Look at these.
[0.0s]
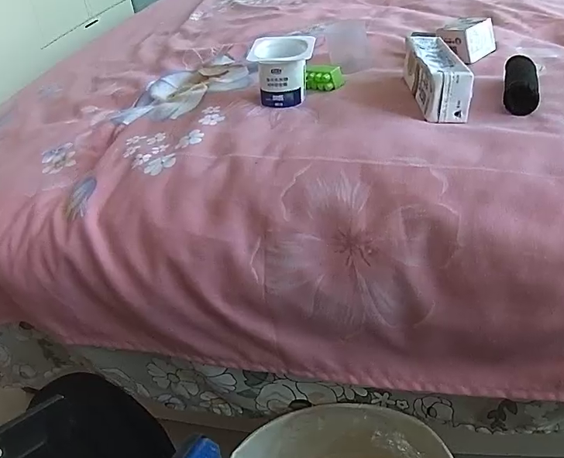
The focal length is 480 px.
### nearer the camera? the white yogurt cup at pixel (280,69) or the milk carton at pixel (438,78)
The milk carton.

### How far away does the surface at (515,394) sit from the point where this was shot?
Approximately 323mm.

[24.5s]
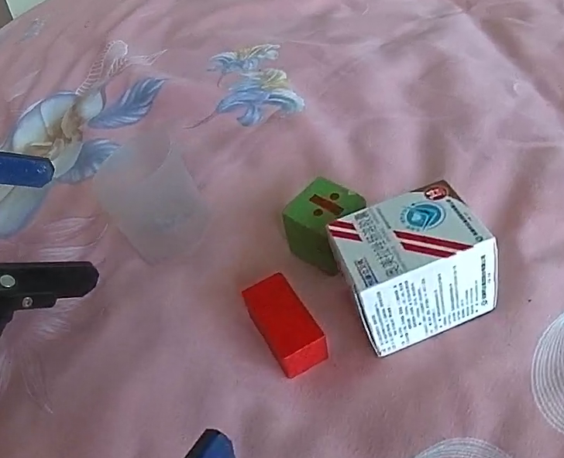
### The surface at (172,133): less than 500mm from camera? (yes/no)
Yes.

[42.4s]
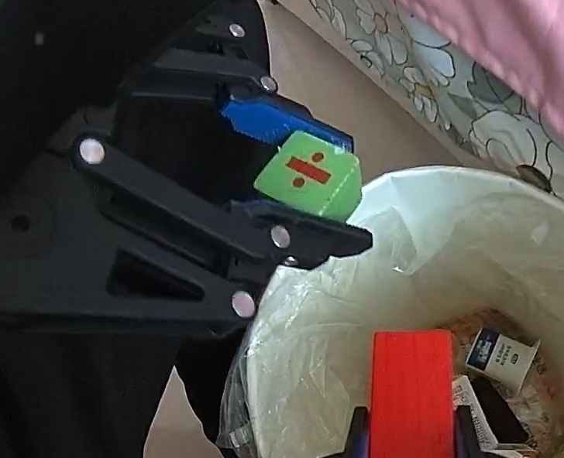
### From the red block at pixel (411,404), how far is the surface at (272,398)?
Approximately 182mm.

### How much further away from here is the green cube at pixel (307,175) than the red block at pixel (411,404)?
Approximately 68mm.

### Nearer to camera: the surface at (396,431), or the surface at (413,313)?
The surface at (396,431).

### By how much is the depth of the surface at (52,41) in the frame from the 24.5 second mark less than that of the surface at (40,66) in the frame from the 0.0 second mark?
1484mm.

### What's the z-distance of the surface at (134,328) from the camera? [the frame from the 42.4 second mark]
Approximately 113mm.

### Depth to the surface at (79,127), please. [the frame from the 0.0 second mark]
Approximately 630mm.

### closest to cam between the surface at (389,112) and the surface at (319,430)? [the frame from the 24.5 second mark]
The surface at (319,430).

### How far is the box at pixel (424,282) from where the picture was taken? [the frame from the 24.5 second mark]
Approximately 165mm.

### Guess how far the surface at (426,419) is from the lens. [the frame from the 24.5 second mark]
Approximately 162mm.

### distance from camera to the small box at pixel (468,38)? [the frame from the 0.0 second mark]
Approximately 482mm.

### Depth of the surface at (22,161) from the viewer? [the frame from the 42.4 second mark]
Approximately 81mm.

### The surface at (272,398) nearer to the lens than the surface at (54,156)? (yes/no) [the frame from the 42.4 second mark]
No.

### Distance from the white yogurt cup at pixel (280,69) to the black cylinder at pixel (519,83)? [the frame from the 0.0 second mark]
Approximately 223mm.

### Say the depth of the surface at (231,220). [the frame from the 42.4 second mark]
Approximately 137mm.

